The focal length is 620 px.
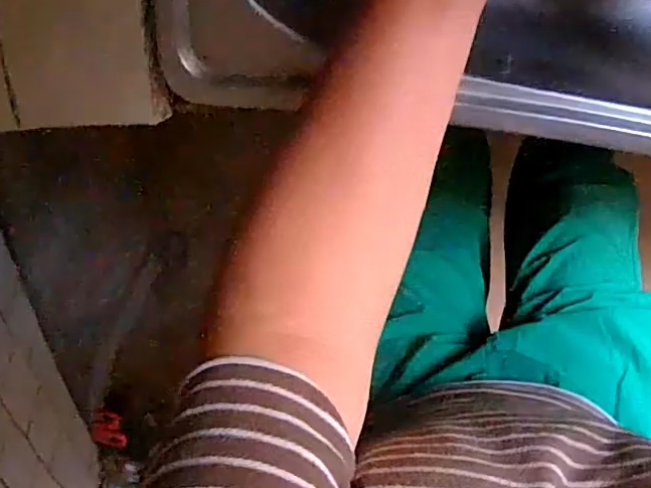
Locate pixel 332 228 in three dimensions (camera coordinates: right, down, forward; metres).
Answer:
(0.003, -0.007, 0.283)

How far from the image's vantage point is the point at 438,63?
0.297 meters

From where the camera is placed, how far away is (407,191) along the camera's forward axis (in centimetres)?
30.3

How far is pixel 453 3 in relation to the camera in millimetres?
294

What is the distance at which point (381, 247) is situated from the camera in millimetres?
299

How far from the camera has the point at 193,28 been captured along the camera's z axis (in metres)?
0.346

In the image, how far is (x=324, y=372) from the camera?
28.8 centimetres

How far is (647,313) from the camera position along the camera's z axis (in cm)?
57.8

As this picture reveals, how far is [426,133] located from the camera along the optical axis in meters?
0.303

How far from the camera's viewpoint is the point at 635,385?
1.725ft
